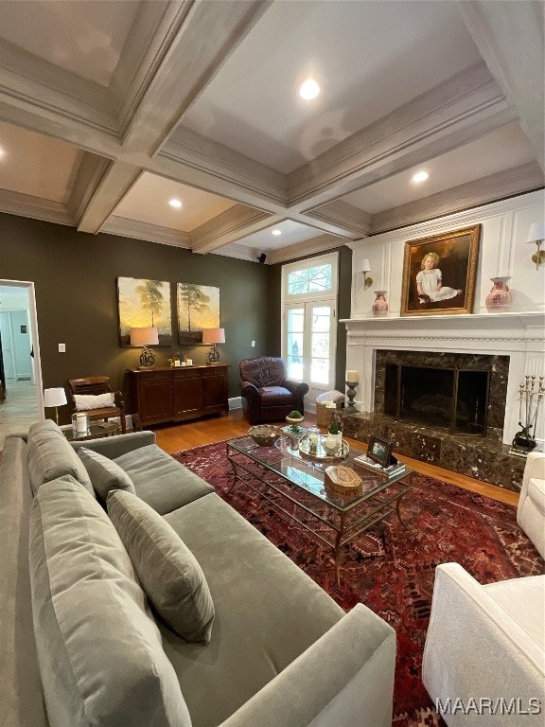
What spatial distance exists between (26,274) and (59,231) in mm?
664

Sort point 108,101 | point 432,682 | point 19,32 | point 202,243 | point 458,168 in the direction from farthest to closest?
point 202,243 > point 458,168 > point 108,101 > point 19,32 > point 432,682

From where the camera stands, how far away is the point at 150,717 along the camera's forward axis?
1.73ft

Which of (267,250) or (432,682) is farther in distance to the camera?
(267,250)

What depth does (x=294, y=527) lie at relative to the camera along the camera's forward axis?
85.3 inches

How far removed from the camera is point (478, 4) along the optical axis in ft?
4.05

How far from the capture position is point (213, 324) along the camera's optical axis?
5227mm

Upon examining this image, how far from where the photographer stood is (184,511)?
64.5 inches

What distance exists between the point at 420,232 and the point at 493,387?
191 cm

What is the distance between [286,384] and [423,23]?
3972 millimetres

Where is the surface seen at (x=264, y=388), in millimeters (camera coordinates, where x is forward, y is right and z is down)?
(4754, -125, 390)

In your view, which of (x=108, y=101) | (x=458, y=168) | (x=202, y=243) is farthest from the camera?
(x=202, y=243)

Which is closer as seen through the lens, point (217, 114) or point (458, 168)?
point (217, 114)

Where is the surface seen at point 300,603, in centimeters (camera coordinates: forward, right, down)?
(109, 10, 86)

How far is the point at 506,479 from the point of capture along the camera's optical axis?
2740 millimetres

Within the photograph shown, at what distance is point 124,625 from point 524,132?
125 inches

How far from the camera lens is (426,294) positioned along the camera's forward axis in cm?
354

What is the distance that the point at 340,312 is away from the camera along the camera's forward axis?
15.6 ft

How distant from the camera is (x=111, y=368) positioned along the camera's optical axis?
14.1 ft

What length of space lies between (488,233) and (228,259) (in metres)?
3.78

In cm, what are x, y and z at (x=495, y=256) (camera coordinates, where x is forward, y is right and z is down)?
(306, 223, -108)

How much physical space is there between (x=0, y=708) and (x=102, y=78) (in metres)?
2.75

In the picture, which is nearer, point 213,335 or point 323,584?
point 323,584
